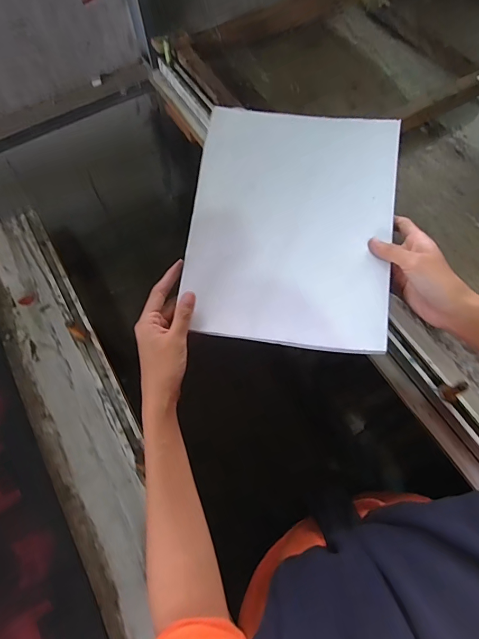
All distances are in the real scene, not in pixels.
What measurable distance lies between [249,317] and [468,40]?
828 mm

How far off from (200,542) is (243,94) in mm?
749

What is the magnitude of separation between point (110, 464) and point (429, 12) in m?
1.08

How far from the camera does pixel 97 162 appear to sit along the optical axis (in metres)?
1.21

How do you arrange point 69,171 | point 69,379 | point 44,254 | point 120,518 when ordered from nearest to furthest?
point 120,518 → point 69,379 → point 44,254 → point 69,171

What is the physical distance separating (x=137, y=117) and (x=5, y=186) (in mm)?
431

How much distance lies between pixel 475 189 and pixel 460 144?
0.12m

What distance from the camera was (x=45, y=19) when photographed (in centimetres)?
90.3

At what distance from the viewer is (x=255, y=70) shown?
0.76 meters

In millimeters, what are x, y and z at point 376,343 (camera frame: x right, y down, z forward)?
(137, 24, 375)

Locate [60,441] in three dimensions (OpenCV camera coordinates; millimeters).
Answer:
(-255, 174, 542)

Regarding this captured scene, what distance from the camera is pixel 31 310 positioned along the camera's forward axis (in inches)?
24.69

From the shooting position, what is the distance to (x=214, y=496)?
612mm

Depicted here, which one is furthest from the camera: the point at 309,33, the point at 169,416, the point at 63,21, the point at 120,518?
the point at 63,21

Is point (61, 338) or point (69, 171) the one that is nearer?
point (61, 338)

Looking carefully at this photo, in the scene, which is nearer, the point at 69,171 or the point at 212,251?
the point at 212,251

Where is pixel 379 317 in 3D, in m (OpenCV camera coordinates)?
(0.142, -0.002, 0.381)

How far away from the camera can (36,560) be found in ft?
1.55

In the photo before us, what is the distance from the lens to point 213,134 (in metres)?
0.43

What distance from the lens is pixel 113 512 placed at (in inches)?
19.92

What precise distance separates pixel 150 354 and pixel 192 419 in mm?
289

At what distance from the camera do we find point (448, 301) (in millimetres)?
352
